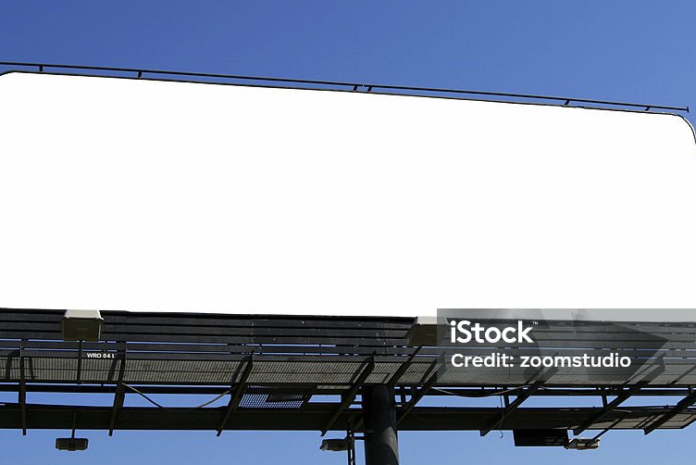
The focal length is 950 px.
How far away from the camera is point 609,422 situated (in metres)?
15.9

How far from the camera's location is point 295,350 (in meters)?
13.5

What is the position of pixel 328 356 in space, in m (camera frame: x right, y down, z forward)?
(-0.28, 1.75, 13.39)

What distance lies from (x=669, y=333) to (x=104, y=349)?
338 inches

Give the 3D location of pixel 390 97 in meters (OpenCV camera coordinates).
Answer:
(0.73, -2.33, 16.41)

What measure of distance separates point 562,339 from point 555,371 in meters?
0.61

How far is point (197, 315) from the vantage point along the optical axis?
13.5 m

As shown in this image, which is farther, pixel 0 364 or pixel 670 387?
pixel 670 387

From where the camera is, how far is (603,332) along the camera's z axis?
14700 mm

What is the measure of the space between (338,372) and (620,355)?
440 centimetres

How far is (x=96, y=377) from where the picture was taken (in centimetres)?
1315

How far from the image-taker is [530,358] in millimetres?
13966

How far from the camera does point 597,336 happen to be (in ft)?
47.9

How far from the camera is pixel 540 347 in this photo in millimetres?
14288

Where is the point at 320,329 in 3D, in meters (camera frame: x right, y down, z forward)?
(-0.40, 1.41, 13.78)

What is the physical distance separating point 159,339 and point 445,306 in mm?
4399

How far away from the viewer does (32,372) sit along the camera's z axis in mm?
12876

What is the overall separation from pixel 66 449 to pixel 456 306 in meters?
6.22

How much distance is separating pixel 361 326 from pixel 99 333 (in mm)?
3797
